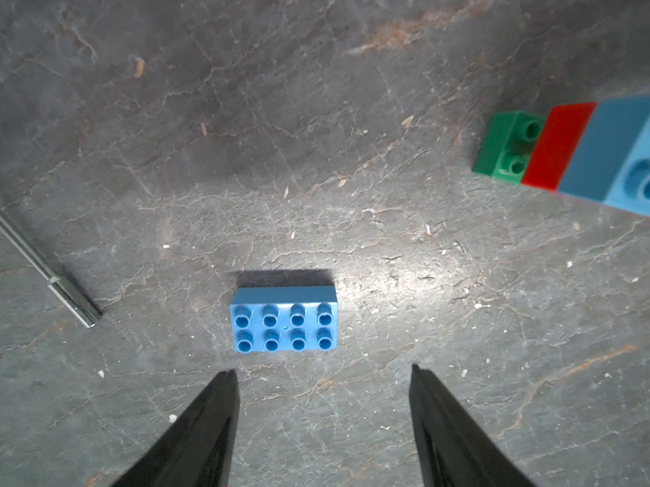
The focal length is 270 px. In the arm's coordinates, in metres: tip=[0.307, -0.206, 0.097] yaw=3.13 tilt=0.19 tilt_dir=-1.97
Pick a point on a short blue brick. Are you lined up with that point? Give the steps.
Short blue brick: pixel (282, 318)
Where the gripper would land: (310, 279)
Gap right in the picture ≈ -0.018 m
Gap up in the picture ≈ -0.015 m
Picture right, in the arm's axes = (cos(yaw), sin(yaw)) = (cos(3.13), sin(3.13)) = (-1.000, 0.012)
Picture up, in the arm's axes = (-sin(yaw), cos(yaw)) = (-0.012, -1.000)
Move = gap right × picture right + gap up × picture up = -0.018 × (-1.000, 0.012) + (-0.015) × (-0.012, -1.000) = (0.018, 0.015) m
Goal = tip + move = (0.307, -0.206) + (0.018, 0.015) = (0.325, -0.191) m
Length of the move = √(0.018² + 0.015²) = 0.023 m
Lined up (within 0.02 m)? 0.023 ≥ 0.02, so no
